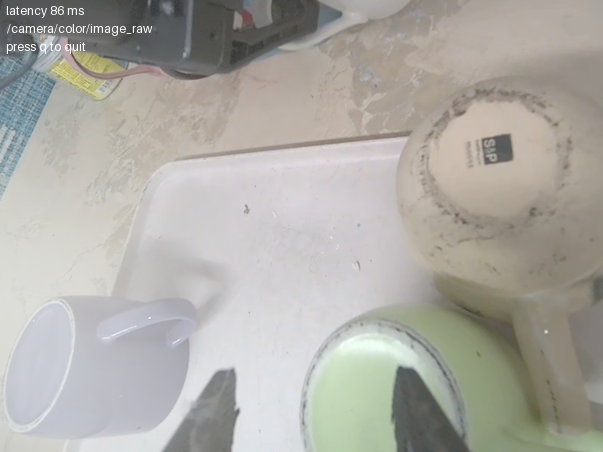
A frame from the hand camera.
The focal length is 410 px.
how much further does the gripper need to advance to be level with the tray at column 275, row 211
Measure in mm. approximately 205 mm
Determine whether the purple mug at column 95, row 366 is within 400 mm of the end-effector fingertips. yes
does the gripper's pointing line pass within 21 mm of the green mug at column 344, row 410 no
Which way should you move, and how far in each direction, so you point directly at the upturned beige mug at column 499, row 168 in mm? right: 70 mm and up: 20 mm
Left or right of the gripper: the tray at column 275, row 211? left
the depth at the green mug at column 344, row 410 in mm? approximately 134 mm
